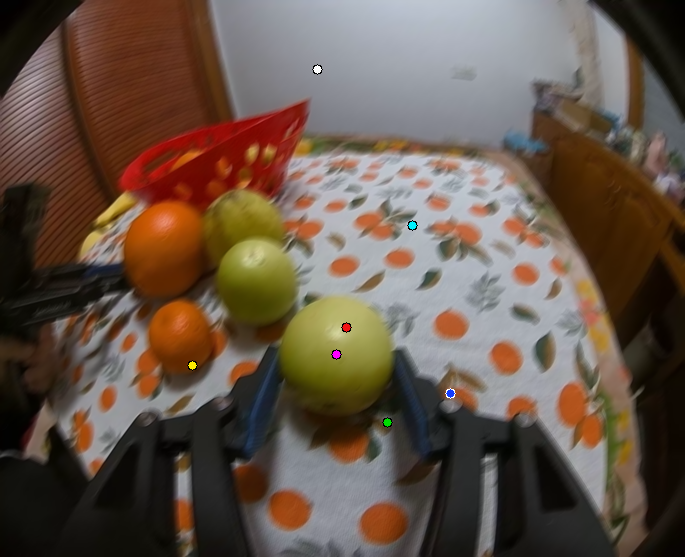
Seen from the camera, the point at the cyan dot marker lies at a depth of 8.6 in.
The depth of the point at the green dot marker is 4.4 in.
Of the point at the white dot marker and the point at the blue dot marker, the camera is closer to the point at the blue dot marker.
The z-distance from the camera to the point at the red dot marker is 4.1 in.
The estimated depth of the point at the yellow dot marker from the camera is 5.2 in.
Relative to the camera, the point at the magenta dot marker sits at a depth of 3.8 in.
